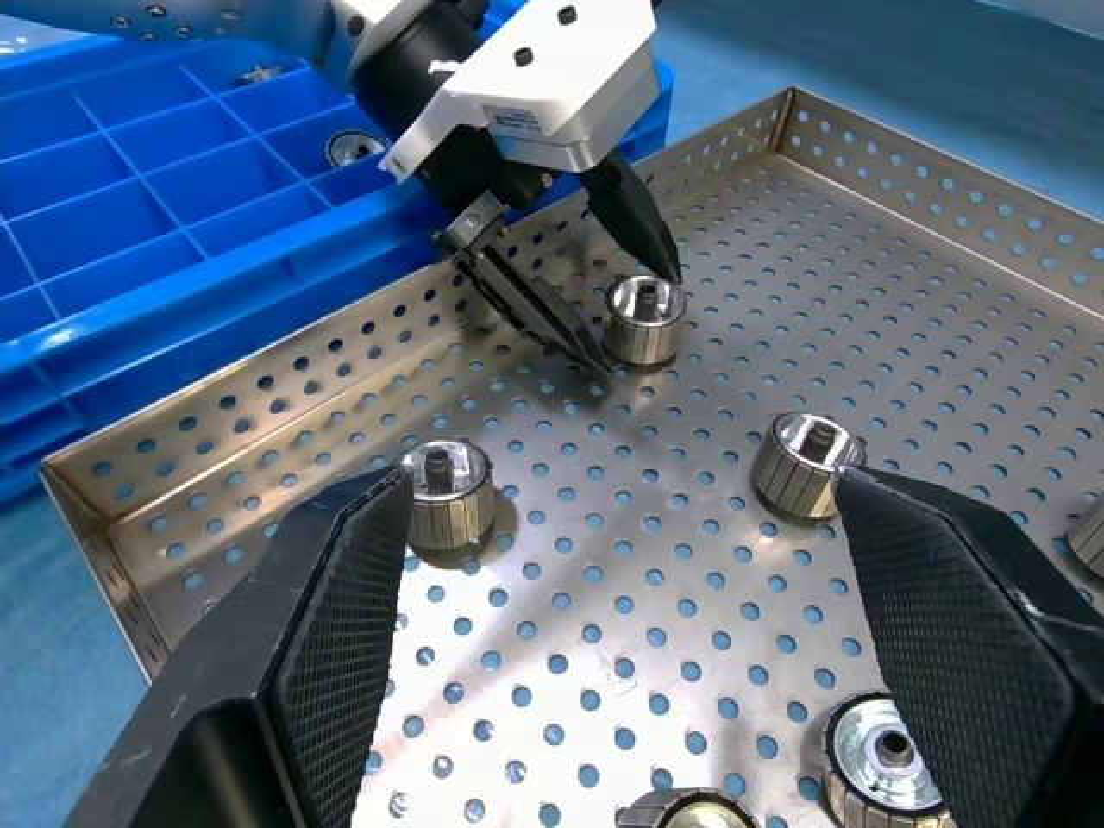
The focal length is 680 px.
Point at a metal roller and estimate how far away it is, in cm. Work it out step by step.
Pixel: (802, 452)
Endpoints: (779, 507), (830, 421)
Size in pixels = √((830 - 779)² + (507 - 421)²) = 100 px
Actual size ≈ 3.5 cm
Distance from the camera = focal length · actual size / size in pixels = 680 · 3.5 / 100 = 23.8 cm
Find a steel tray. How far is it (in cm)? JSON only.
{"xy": [642, 633], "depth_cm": 21.8}
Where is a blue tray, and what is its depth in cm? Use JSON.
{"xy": [232, 232], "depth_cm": 29.6}
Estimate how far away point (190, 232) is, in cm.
28.3
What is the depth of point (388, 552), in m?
0.089
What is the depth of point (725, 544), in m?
0.239
